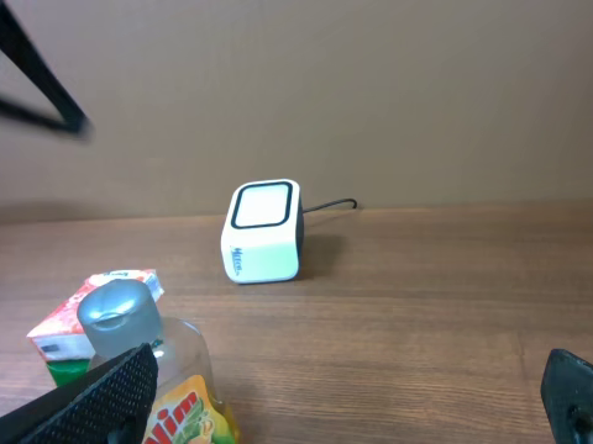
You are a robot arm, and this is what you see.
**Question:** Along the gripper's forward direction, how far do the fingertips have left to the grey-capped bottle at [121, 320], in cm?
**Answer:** 6.7 cm

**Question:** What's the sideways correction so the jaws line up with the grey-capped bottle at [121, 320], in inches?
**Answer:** Left: 3.9 in

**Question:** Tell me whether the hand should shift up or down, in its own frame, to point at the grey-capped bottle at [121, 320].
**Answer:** Down

